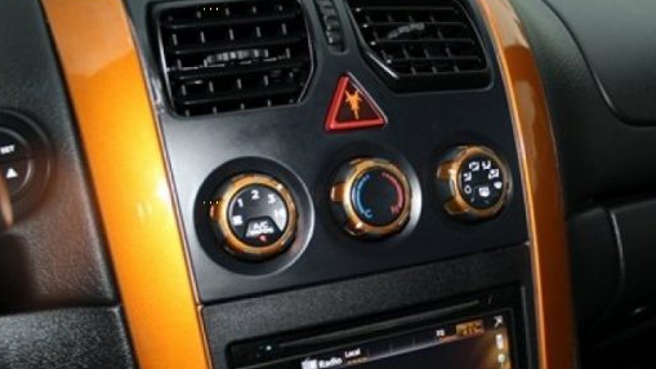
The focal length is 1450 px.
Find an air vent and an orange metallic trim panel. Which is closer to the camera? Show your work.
Air vent: at (233, 53), depth ≈ 83.6 cm
Orange metallic trim panel: at (557, 365), depth ≈ 96.4 cm
Comparison: 83.6 < 96.4
Answer: air vent
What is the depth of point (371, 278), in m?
0.87
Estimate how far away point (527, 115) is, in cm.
93.2
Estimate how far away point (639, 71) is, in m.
1.06
